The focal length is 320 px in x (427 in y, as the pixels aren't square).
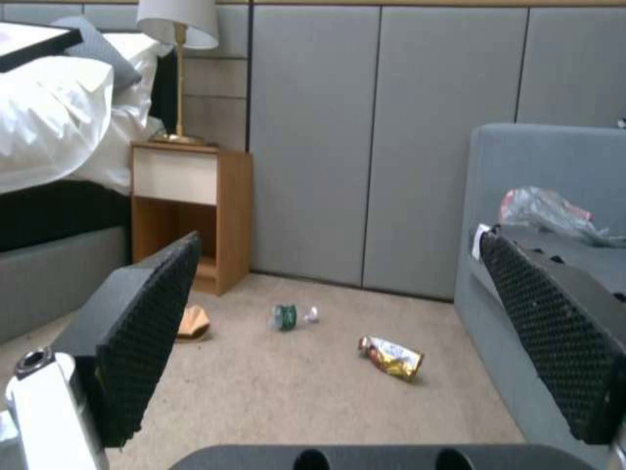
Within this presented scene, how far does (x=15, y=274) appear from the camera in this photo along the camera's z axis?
0.849 metres

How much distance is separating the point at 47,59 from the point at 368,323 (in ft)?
4.000

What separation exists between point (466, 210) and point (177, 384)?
1.121 metres

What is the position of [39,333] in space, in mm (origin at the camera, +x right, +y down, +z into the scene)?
(-785, 217, 902)

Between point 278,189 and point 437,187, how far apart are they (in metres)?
0.724

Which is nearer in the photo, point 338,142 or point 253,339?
point 253,339

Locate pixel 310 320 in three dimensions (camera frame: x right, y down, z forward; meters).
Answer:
(-0.006, 0.240, 1.164)

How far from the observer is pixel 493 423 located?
0.727 m

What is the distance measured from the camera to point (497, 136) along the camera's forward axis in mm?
1155

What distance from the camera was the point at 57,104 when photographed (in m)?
0.898

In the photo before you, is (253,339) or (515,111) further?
(515,111)

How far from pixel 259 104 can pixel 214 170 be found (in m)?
0.407

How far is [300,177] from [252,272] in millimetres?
444

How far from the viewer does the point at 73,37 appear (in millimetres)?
1014

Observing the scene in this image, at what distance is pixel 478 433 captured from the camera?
2.284 ft

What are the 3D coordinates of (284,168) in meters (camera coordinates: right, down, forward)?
(-0.131, -0.233, 1.506)

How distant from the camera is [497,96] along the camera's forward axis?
127.6cm

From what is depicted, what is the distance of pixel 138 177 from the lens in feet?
4.155

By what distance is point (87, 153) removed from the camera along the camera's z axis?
0.962 meters

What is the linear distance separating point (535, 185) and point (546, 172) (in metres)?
0.051

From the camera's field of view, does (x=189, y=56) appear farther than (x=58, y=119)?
Yes
